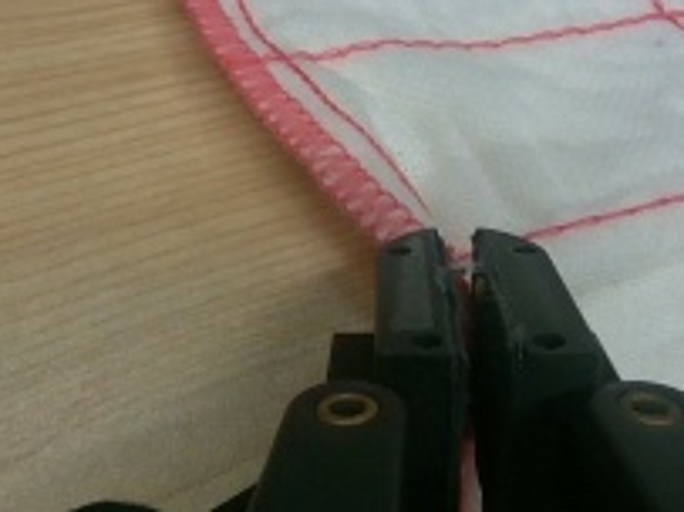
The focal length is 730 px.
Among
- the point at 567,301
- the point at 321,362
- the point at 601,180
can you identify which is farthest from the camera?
the point at 601,180

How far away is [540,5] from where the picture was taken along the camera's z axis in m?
0.153

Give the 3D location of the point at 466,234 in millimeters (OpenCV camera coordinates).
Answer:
(19, -3, 108)

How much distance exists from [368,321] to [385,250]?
0.015 metres

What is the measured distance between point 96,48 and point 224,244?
0.048 metres

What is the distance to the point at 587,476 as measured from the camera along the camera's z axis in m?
0.069

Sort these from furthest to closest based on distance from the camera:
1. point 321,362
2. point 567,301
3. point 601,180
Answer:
1. point 601,180
2. point 321,362
3. point 567,301

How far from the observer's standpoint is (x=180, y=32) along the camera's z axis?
5.55 inches

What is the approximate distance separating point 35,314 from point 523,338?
0.240 ft

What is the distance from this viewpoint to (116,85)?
0.133 meters

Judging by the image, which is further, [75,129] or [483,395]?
[75,129]

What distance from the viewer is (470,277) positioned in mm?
100

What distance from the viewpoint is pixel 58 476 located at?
0.100 meters

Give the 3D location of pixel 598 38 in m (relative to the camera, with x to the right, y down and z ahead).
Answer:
(0.053, -0.045, 0.149)

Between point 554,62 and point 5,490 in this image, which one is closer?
point 5,490

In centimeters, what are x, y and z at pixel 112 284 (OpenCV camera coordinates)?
(-3.5, 0.4, 11.4)

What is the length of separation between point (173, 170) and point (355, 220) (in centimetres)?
3.2

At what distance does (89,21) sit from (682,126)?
0.115 metres

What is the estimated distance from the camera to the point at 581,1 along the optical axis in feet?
0.507

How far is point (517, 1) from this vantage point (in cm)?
15.3

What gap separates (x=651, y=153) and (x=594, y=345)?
0.242 feet

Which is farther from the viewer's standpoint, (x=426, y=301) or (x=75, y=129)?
(x=75, y=129)

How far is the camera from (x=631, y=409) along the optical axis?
70 millimetres
